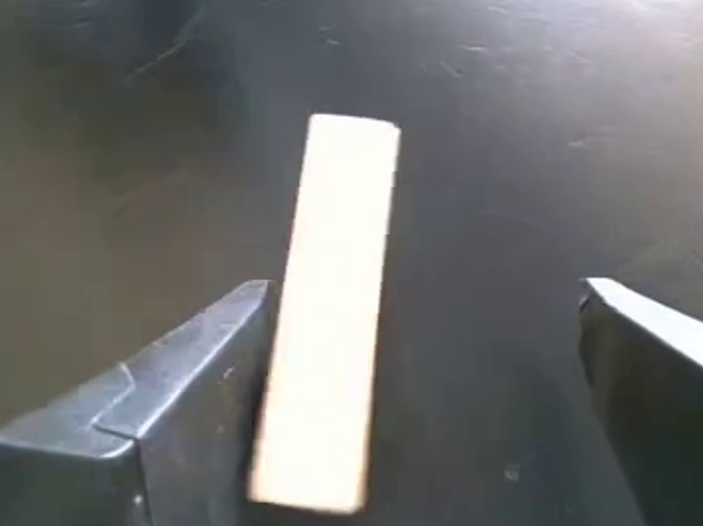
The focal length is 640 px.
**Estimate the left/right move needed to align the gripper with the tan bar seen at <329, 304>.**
Left by 17 millimeters

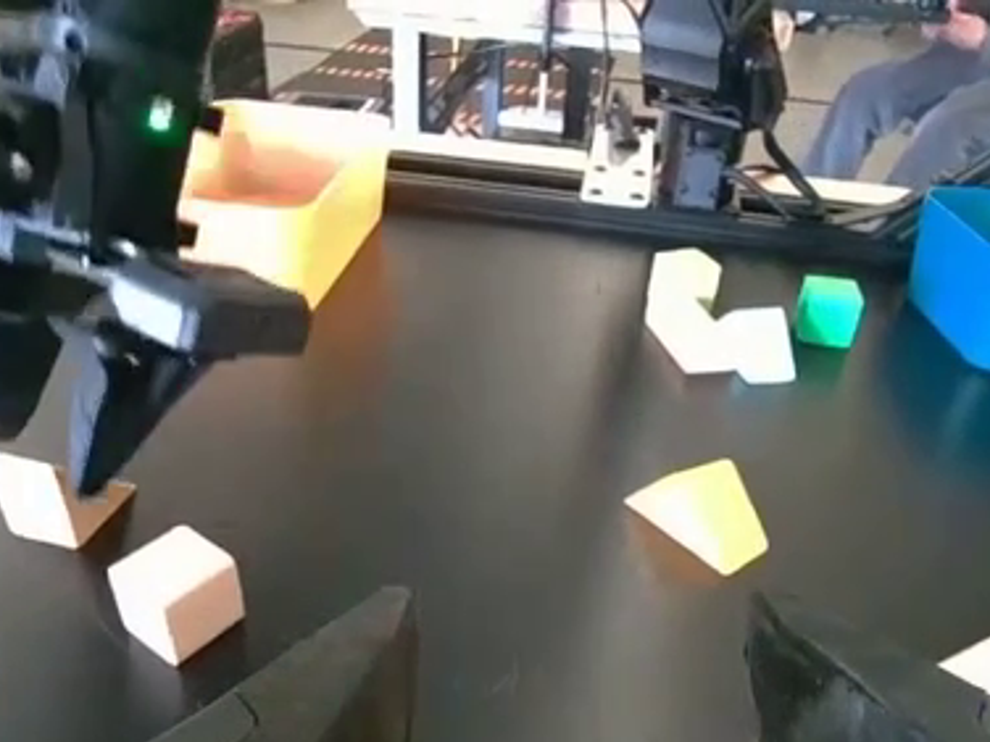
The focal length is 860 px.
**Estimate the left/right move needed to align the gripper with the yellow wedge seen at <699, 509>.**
Right by 64 millimeters

